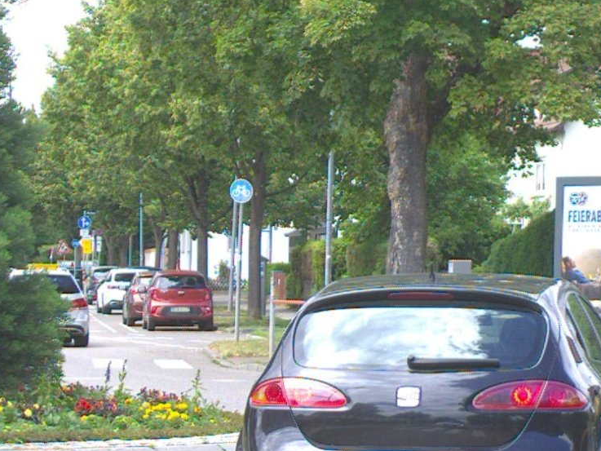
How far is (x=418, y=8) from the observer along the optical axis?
42966 mm

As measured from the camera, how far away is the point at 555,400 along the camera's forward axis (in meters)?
12.0

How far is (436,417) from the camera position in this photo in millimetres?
11886

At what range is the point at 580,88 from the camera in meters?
42.7

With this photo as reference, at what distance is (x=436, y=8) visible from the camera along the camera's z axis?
42.9 m

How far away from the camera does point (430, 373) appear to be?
473 inches

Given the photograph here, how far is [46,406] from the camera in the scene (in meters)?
22.3

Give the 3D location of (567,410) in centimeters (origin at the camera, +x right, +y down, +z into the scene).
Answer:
(113, 78, 1182)

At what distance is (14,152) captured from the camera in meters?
23.5

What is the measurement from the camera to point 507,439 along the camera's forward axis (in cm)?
1187
